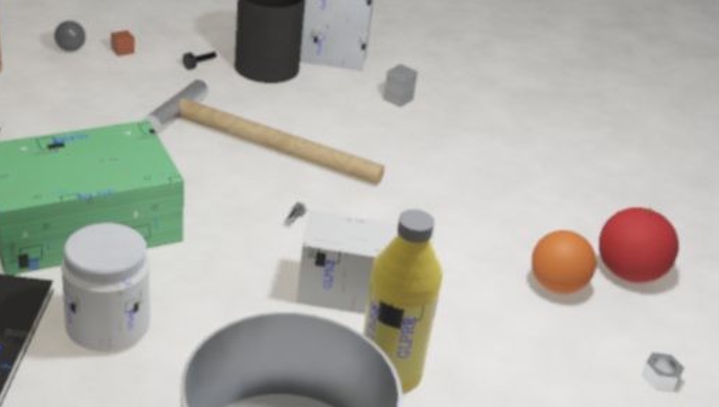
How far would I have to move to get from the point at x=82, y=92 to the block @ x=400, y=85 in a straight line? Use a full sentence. Between the point at x=82, y=92 and the block @ x=400, y=85, the distance is 41.2 centimeters.
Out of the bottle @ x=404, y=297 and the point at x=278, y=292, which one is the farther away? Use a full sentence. Of the bottle @ x=404, y=297 and the point at x=278, y=292, the one with the larger depth is the point at x=278, y=292.
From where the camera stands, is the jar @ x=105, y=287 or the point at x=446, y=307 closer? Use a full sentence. In this photo, of the jar @ x=105, y=287 and the point at x=446, y=307, the one closer to the camera is the jar @ x=105, y=287.
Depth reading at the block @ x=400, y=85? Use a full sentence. The block @ x=400, y=85 has a depth from the camera of 132.7 centimeters.
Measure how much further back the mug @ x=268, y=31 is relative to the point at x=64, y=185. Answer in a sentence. The distance from the camera to the mug @ x=268, y=31 minus the distance to the point at x=64, y=185 comes out to 33.4 centimeters.
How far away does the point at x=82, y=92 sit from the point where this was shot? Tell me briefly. The point at x=82, y=92 is at a depth of 128.4 centimeters.
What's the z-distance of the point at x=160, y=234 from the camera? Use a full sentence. In camera coordinates, the point at x=160, y=234 has a depth of 103.6 centimeters.
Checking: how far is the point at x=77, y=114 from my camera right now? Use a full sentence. Along the camera's viewing axis, the point at x=77, y=114 is 124.1 centimeters out.
